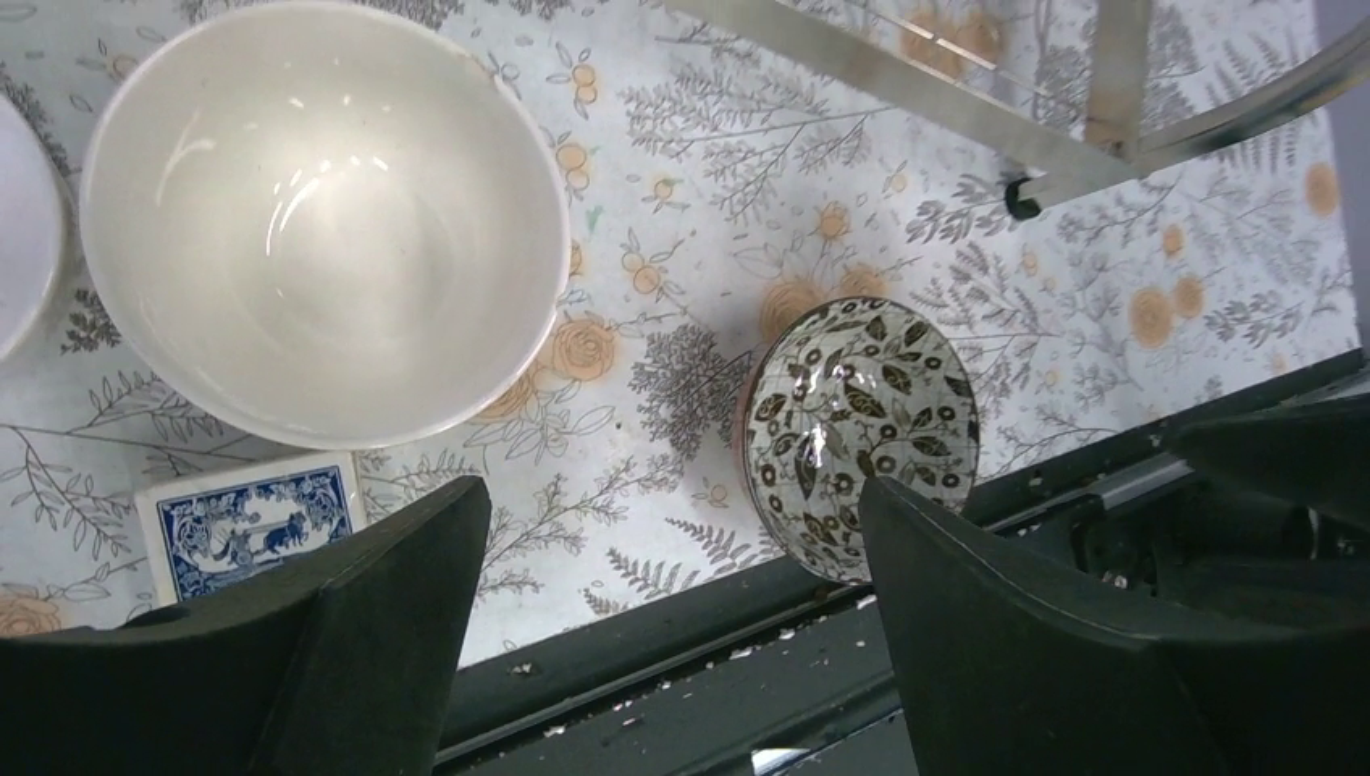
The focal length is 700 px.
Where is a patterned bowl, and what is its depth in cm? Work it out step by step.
Pixel: (858, 403)
Edge pixels: (758, 510), (953, 353)
Size in the image = √((953 − 758)² + (510 − 353)²) = 250 px
True size ≈ 10.9 cm
Depth = focal length × true size ÷ size in the image = 700 × 10.9 ÷ 250 = 30.5 cm
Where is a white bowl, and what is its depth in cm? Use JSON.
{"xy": [325, 230], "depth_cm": 22.7}
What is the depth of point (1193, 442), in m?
0.199
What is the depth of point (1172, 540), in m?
0.419
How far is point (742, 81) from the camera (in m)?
0.328
